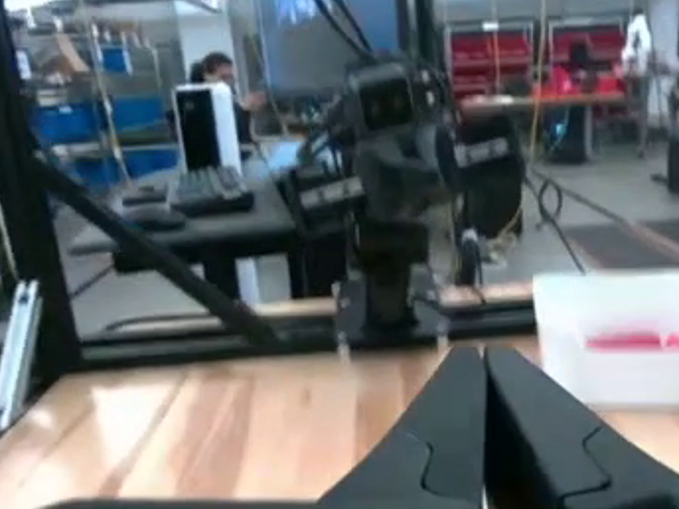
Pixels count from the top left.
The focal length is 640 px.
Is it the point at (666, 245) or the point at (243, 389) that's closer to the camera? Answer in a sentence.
For the point at (666, 245) versus the point at (243, 389), closer to the camera is the point at (243, 389).
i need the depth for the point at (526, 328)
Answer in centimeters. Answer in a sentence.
Measured from the camera, the point at (526, 328) is 73.5 centimeters away.
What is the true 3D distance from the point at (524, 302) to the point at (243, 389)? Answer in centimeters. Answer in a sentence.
A straight line from the point at (524, 302) to the point at (243, 389) would be 36.1 centimeters long.
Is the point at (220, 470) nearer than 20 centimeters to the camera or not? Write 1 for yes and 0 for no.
0
